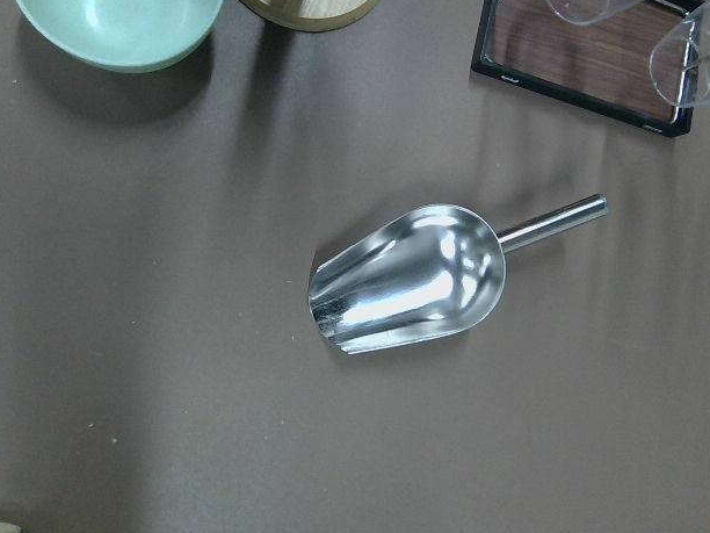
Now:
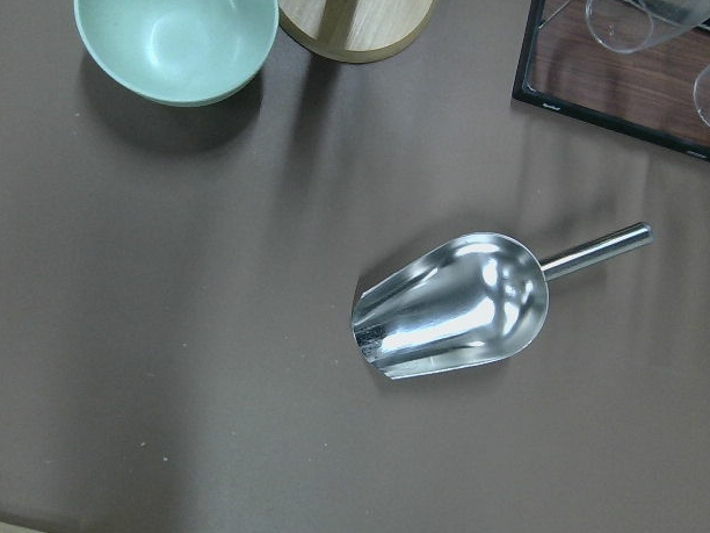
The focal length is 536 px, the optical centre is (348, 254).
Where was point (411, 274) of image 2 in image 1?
[368, 247]
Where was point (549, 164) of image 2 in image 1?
[507, 137]
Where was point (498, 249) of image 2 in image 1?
[456, 221]
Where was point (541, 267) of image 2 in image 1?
[498, 239]
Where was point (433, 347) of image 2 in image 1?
[391, 321]
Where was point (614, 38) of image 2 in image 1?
[570, 10]
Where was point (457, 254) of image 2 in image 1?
[415, 227]
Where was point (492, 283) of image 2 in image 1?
[450, 256]
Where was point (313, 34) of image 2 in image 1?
[266, 0]
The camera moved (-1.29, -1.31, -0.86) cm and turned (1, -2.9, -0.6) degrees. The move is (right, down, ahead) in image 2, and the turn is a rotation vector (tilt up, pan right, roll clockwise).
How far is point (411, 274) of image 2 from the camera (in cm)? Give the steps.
Same point in image 1: (368, 247)
Lens distortion: small
With the camera's turn undone = (368, 247) rotated by (-1, 2.9, 0.6) degrees = (395, 257)
Shift in y = 257 - 274 = -17 px
Pixels from centre = 257 - 254 = 3 px
Depth = (focal length * move down - pixels from centre * move ahead) / shift = (536 * (-1.31) - 3 * (-0.86)) / (-17) = (-702.16 - (-2.58)) / (-17) = -699.58 / (-17) = 41.2 cm
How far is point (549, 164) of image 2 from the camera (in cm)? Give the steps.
Same point in image 1: (507, 137)
Lens distortion: small
With the camera's turn undone = (507, 137) rotated by (-1, 2.9, 0.6) degrees = (538, 147)
Shift in y = 147 - 164 = -17 px
Pixels from centre = 147 - 254 = -107 px
Depth = (focal length * move down - pixels from centre * move ahead) / shift = (536 * (-1.31) - (-107) * (-0.86)) / (-17) = (-702.16 - 92.02) / (-17) = -794.18 / (-17) = 46.7 cm
